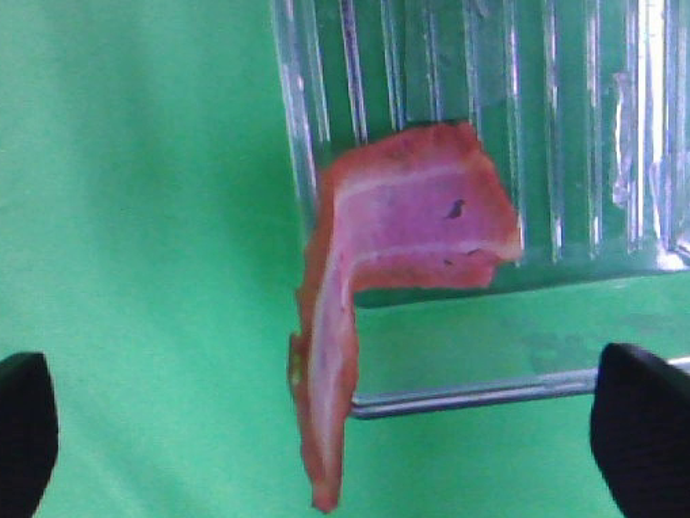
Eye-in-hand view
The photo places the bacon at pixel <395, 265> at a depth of 199 millimeters.
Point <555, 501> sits 231 millimeters from the camera.
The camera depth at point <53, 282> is 199 millimeters.
